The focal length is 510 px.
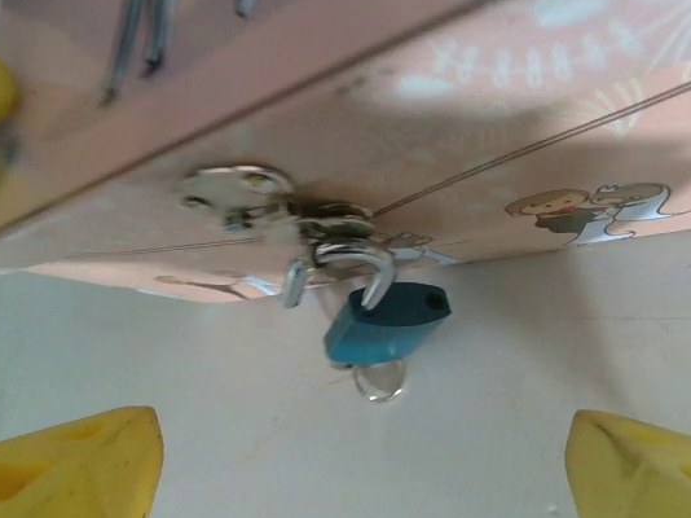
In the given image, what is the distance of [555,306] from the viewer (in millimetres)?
118

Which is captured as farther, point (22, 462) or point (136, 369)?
point (136, 369)

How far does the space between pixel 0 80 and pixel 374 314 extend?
0.111 m

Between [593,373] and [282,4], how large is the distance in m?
0.096

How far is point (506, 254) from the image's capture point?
4.93 inches

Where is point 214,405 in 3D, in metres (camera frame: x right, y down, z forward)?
(-0.048, 0.054, 0.187)

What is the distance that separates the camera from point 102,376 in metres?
0.243

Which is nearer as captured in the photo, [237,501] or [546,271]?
[546,271]

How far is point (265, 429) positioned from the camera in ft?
0.552

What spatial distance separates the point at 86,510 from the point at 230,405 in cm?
11.1

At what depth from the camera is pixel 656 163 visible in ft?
0.239

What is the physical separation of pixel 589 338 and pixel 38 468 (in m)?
0.106

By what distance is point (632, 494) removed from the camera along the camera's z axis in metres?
0.073

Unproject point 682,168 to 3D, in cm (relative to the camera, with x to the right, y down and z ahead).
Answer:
(5.1, -1.3, 7.4)

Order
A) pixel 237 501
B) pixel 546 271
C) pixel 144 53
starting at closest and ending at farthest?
pixel 144 53 < pixel 546 271 < pixel 237 501

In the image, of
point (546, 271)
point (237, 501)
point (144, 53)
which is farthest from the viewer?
point (237, 501)

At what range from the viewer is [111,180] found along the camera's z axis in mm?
84

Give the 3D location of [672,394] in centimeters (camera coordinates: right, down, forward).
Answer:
(6.6, 2.7, 10.0)

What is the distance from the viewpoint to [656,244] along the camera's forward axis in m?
0.108

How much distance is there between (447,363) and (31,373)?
0.268 metres

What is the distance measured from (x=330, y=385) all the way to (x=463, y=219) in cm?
7.9

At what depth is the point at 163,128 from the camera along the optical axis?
0.250ft

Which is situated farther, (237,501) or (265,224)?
(237,501)
